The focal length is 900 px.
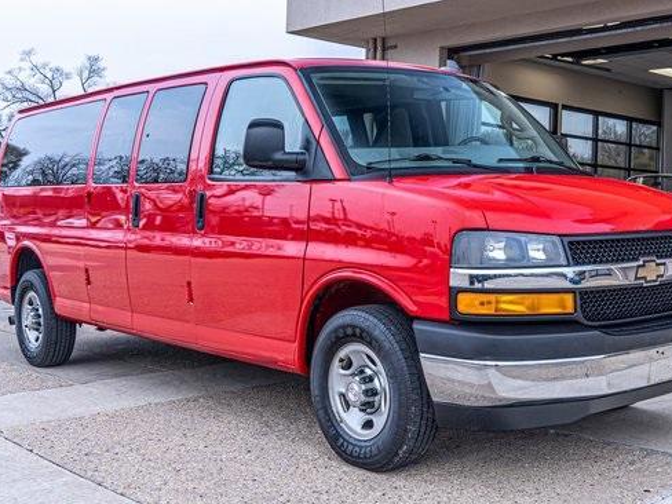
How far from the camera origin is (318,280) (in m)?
4.55

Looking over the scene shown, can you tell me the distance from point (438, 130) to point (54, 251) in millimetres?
3368

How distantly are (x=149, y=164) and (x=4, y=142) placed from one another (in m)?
2.86

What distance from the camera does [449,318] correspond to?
3.96 m

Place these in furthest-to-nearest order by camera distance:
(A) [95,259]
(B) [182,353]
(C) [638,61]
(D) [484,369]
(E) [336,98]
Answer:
(C) [638,61], (B) [182,353], (A) [95,259], (E) [336,98], (D) [484,369]

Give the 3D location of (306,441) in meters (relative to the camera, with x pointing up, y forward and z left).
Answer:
(-1.06, 5.00, 0.17)

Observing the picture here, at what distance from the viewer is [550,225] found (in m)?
3.95

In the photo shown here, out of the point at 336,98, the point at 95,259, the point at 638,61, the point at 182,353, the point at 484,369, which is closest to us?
the point at 484,369

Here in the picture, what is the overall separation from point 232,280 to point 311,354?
68 centimetres

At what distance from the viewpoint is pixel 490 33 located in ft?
48.5

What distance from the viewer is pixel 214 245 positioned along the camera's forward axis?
5190 mm

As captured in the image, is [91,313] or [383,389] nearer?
[383,389]

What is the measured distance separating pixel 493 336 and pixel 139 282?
2864 mm

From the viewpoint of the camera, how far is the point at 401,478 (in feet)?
14.1

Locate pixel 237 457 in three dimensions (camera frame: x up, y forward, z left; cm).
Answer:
(-108, 469, 52)

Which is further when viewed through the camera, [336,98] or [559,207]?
[336,98]

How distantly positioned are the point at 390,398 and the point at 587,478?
1050 millimetres

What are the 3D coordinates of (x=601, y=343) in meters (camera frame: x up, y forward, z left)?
(-0.40, 3.92, -1.17)

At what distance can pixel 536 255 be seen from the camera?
3.91 meters

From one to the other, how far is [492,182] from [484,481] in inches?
56.8

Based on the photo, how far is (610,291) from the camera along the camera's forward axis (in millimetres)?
4105

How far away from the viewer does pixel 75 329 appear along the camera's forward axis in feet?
23.8

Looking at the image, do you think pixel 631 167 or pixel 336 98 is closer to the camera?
pixel 336 98
